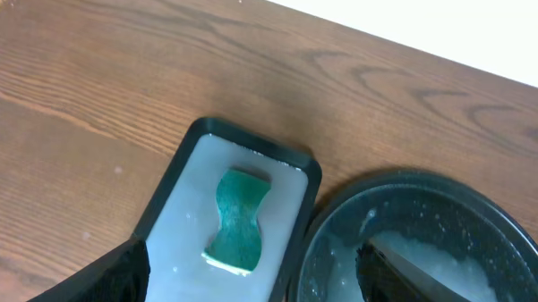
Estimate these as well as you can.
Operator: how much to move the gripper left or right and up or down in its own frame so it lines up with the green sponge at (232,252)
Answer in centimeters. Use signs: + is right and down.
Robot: (-2.5, 18.8)
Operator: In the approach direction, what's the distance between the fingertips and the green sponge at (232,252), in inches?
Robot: 7.3
